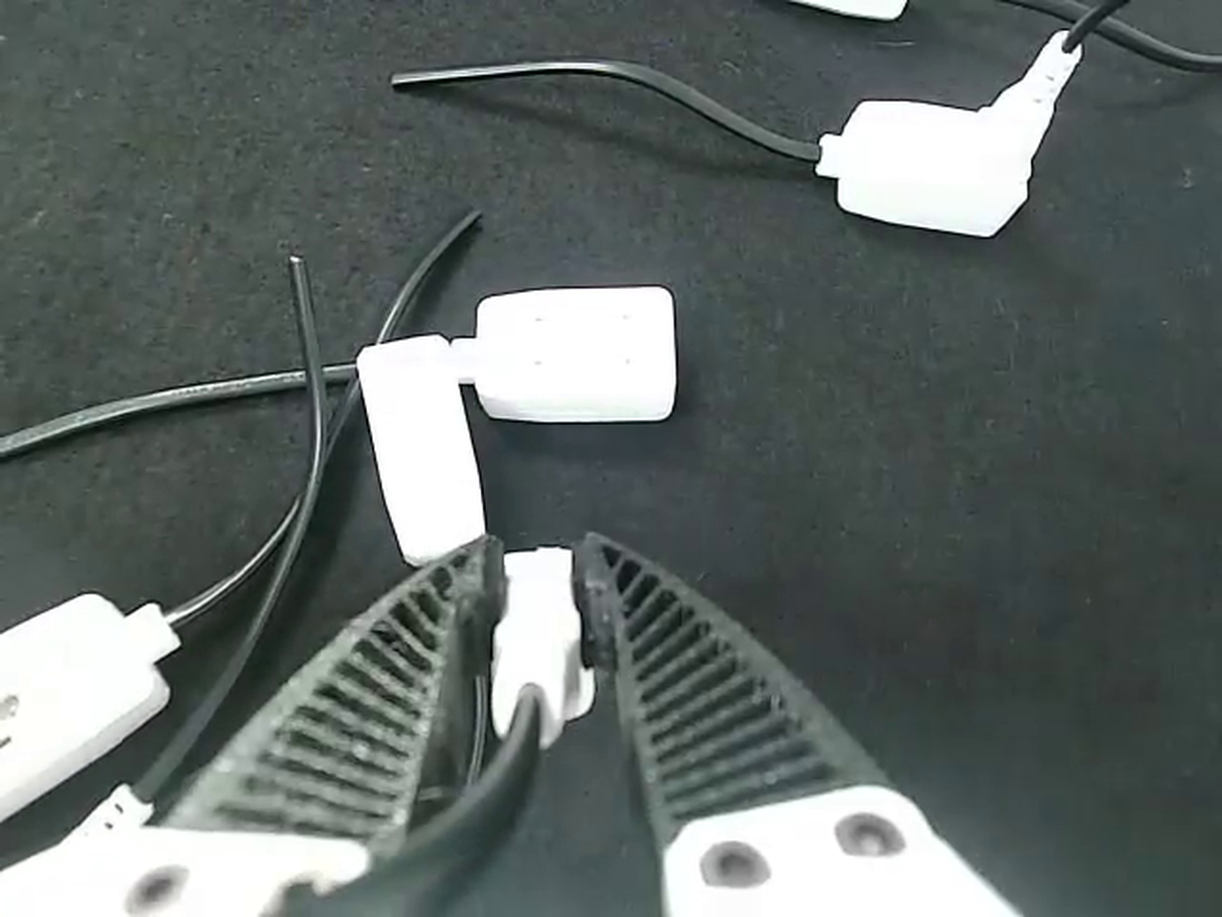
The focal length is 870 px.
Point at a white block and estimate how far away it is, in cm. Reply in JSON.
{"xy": [573, 354], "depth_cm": 20.8}
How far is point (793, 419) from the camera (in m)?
0.230
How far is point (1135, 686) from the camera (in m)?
0.216
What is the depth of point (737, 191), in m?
0.252
